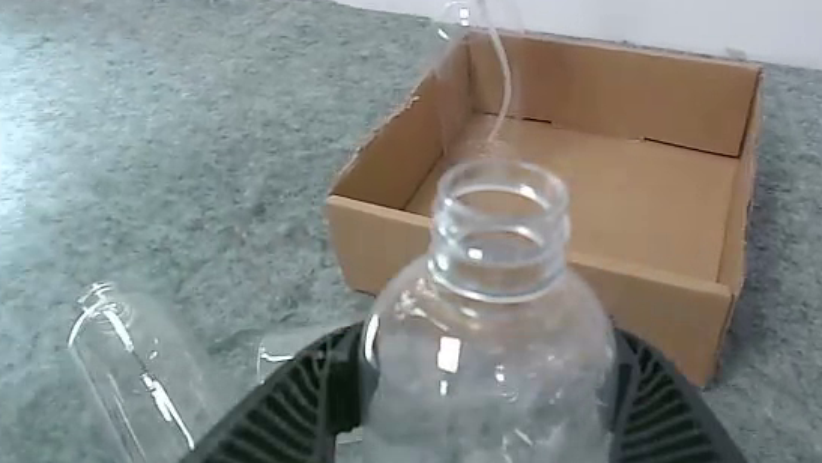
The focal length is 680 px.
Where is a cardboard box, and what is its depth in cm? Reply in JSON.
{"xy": [646, 131], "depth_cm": 37.4}
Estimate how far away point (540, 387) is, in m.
0.110
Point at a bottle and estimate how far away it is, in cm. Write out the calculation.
Location: (490, 364)
Edge pixels: (361, 363), (615, 363)
Apparent size = 615 − 361 = 254 px
True size ≈ 4.3 cm
Distance = focal length × true size / apparent size = 680 × 4.3 / 254 = 11.5 cm
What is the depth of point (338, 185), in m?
0.286
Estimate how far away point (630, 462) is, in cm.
9.3
